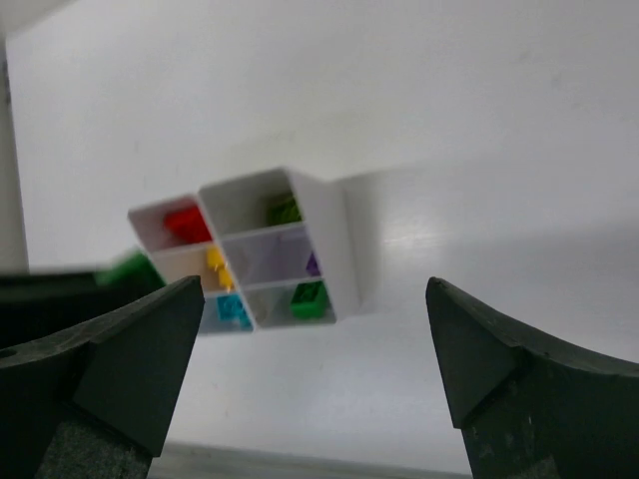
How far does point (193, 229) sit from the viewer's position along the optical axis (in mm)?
420

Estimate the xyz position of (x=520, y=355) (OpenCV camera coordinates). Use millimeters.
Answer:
(38, 24, 78)

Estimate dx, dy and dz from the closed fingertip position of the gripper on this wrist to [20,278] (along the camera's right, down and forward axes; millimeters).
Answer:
(-163, 4, 64)

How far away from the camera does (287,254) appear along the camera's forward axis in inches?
18.36

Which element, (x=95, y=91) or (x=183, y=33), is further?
(x=95, y=91)

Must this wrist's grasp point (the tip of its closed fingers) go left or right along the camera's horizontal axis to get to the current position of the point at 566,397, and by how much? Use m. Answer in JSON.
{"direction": "right", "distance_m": 0.044}

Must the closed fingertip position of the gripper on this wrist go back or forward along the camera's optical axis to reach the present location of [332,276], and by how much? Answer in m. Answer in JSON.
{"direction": "forward", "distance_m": 0.219}

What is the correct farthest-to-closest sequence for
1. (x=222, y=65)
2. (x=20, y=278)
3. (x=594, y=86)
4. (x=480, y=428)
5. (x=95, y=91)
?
(x=95, y=91)
(x=222, y=65)
(x=594, y=86)
(x=20, y=278)
(x=480, y=428)

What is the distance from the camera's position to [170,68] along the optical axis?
1.781 ft

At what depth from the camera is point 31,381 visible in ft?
0.214

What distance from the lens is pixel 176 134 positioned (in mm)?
540

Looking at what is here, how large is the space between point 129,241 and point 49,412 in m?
0.569

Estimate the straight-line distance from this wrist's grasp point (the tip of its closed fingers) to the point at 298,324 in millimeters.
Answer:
264

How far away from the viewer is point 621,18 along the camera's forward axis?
0.334m

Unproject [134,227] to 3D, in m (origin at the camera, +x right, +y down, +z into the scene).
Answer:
(-0.200, -0.010, 0.402)

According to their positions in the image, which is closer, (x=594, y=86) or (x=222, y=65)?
(x=594, y=86)

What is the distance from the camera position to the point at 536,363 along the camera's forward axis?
7.2 cm

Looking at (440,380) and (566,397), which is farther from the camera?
(440,380)

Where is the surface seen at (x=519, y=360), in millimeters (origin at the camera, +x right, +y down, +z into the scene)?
(38, 25, 77)

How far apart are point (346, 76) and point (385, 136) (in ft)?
0.276

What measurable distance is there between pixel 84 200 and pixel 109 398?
0.641 meters

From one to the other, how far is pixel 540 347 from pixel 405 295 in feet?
1.108

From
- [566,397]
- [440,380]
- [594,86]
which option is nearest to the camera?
[566,397]

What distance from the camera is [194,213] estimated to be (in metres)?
0.407

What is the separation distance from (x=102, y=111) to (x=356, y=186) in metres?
0.439

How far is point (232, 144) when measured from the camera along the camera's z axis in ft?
1.648

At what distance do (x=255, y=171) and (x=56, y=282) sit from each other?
0.299 meters
